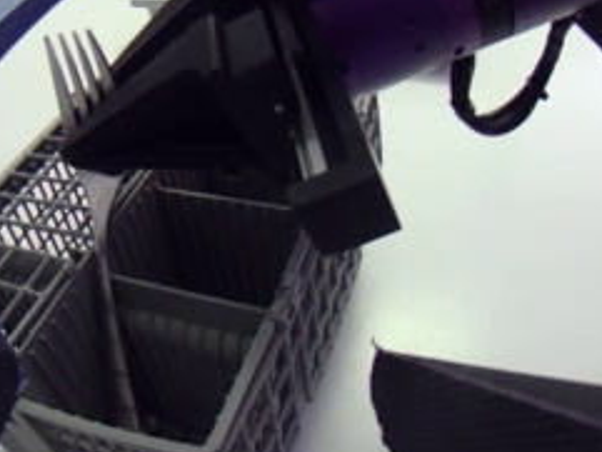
Which is at less depth: pixel (x=303, y=275) or pixel (x=328, y=63)? Answer: Pixel (x=328, y=63).
Tell me the distance from the viewpoint to pixel (x=495, y=255). Report lengths in mm. No need to be exact. Answer: Approximately 347 millimetres.
Of the two, pixel (x=593, y=133) and pixel (x=465, y=273), which is closest to the camera? Answer: Pixel (x=465, y=273).
Quick one: depth of pixel (x=348, y=300) (mm)? No need to be exact. Answer: Approximately 327 millimetres.
is the camera less than 100 millimetres away from pixel (x=408, y=273)
(Y/N) Answer: N.
